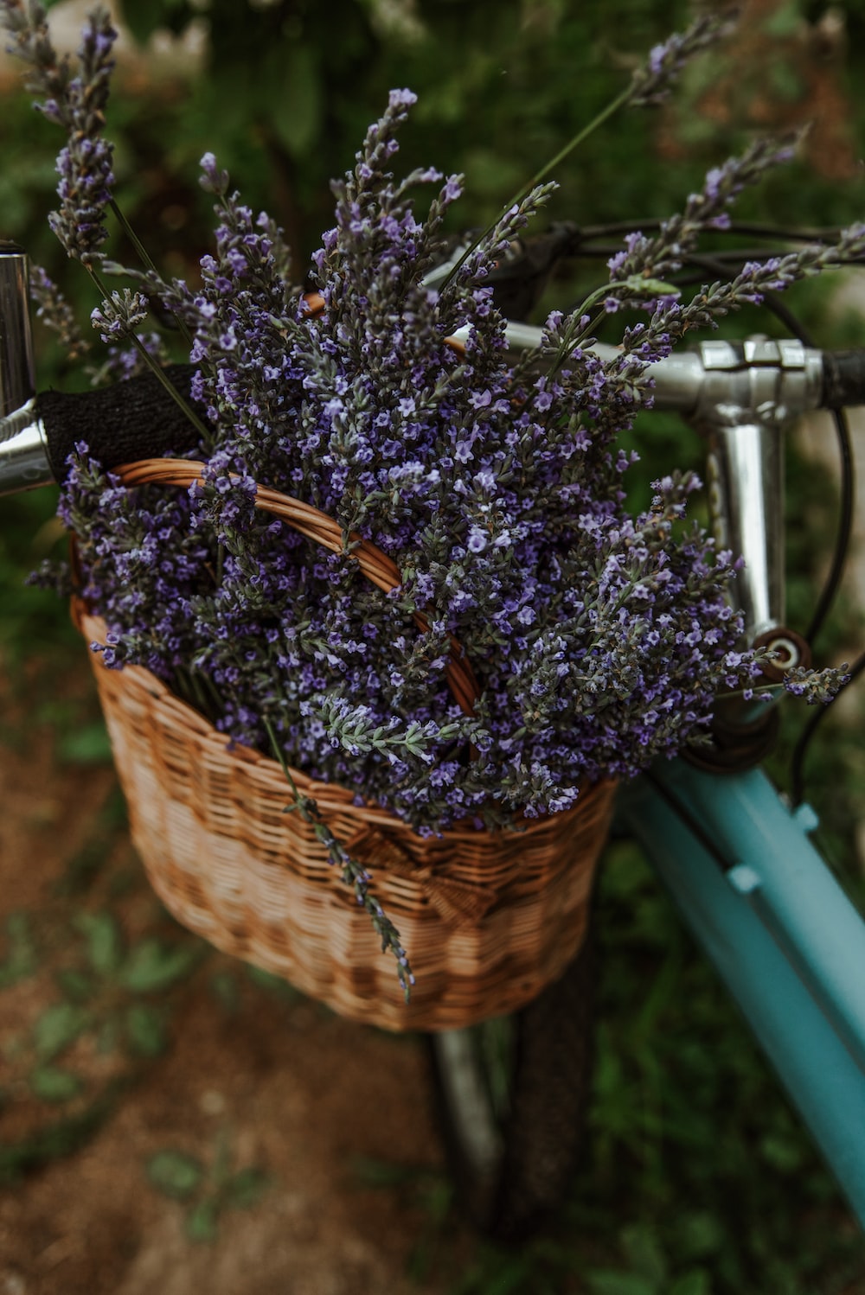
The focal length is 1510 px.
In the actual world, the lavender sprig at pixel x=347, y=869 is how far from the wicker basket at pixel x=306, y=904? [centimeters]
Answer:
~12.2 centimeters
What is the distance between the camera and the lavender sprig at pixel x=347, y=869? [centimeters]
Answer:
It's 79.8 centimeters away.
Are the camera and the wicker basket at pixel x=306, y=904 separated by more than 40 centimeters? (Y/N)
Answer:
Y
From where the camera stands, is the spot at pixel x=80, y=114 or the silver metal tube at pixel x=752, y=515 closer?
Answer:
It looks like the spot at pixel x=80, y=114 is nearer.
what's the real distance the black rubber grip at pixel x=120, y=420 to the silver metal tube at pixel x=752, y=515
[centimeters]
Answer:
approx 38.1 centimeters
